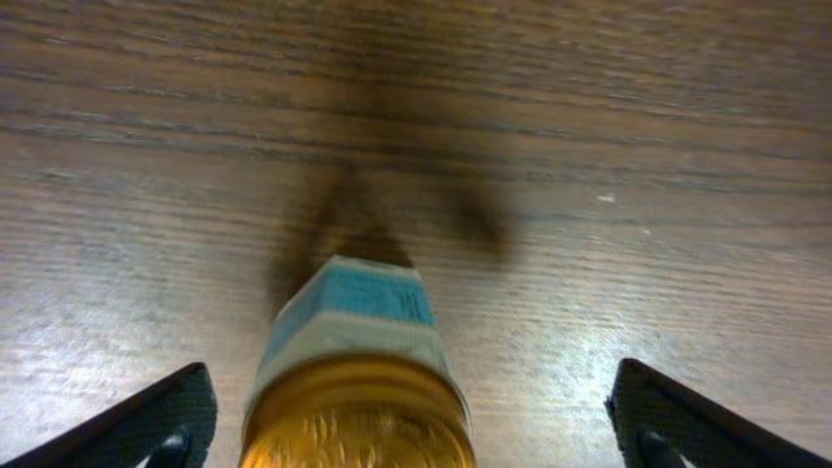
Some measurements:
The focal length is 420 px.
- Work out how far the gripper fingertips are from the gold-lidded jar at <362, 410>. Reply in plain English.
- Measured from the fingertips, the gold-lidded jar at <362, 410> is 1.4 inches away.
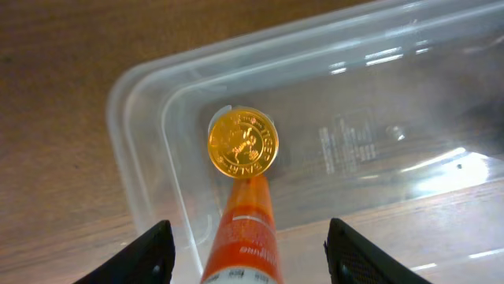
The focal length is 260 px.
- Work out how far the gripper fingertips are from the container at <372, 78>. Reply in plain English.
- Measured from the fingertips, the container at <372, 78> is 6.2 inches away.
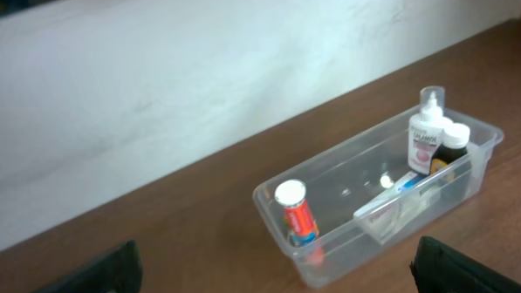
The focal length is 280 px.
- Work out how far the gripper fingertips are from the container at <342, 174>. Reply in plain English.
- Measured from the fingertips, the container at <342, 174> is 14.3 inches away.
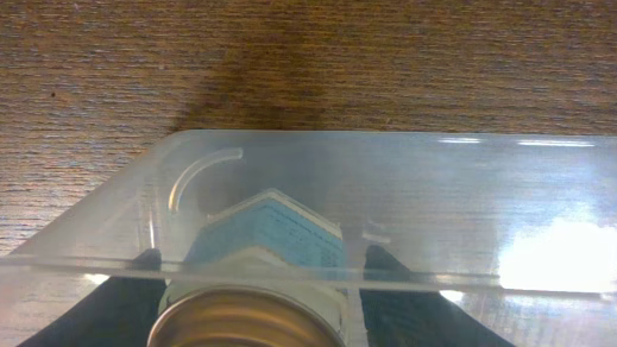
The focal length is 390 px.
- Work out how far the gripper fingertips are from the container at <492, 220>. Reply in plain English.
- Measured from the fingertips, the container at <492, 220> is 2.7 inches away.
